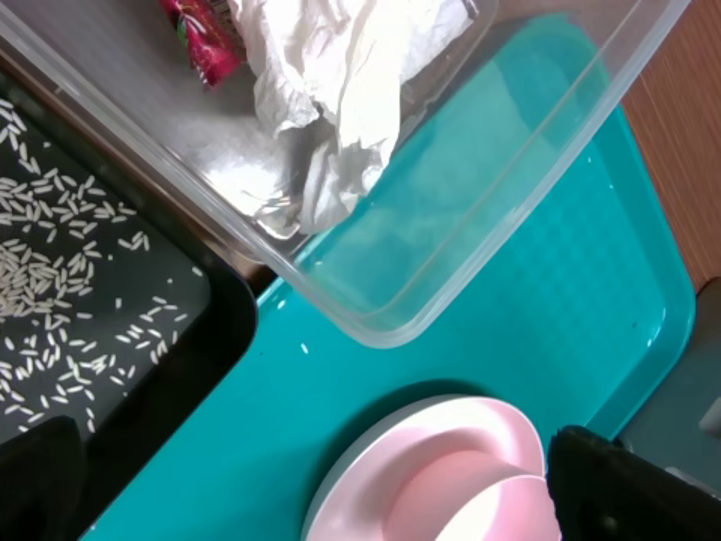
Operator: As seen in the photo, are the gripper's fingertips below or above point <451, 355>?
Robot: Below
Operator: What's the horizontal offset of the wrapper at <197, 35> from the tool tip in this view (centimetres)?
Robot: Left by 3.8 cm
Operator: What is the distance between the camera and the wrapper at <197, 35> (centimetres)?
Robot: 15.8 cm
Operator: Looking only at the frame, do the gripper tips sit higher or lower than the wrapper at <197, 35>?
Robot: Lower
